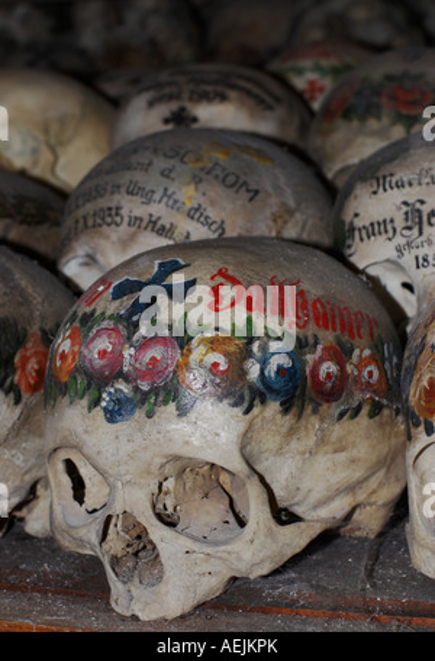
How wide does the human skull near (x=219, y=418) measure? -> 0.153 m
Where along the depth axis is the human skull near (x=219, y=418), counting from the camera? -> 0.560 m
